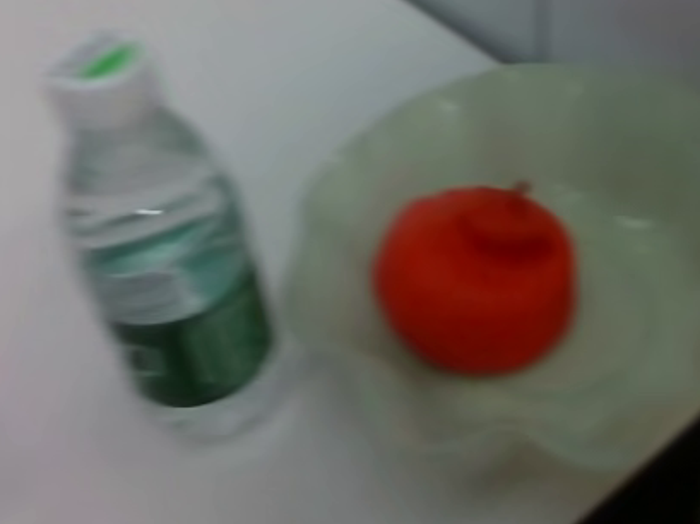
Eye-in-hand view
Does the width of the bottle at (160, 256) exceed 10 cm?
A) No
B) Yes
A) No

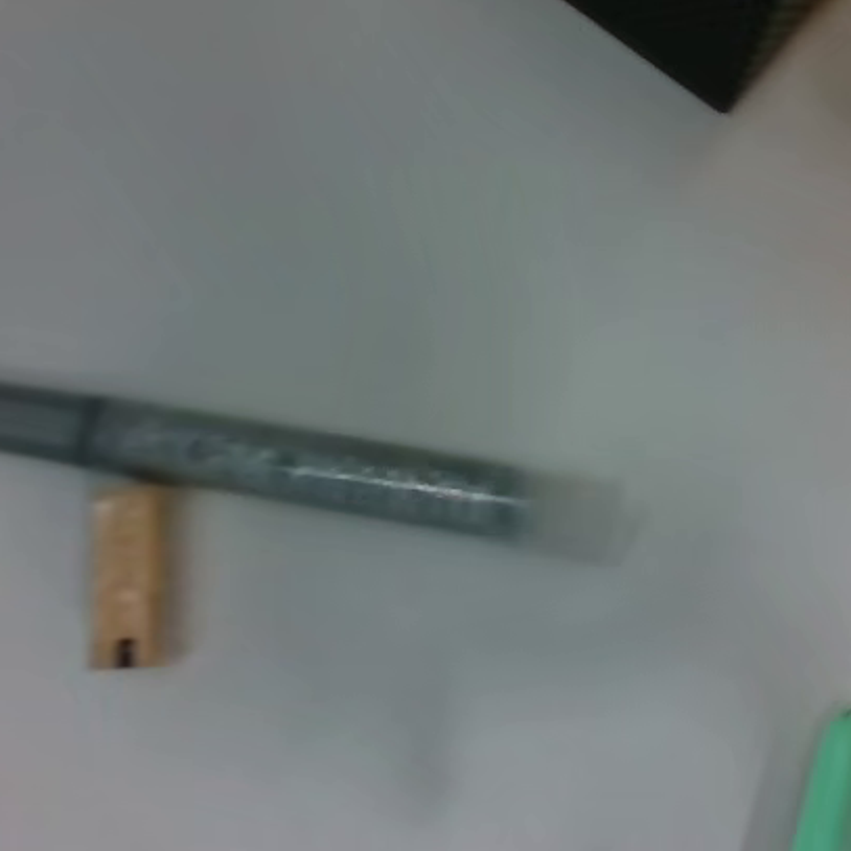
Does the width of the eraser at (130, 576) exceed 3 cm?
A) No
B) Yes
A) No

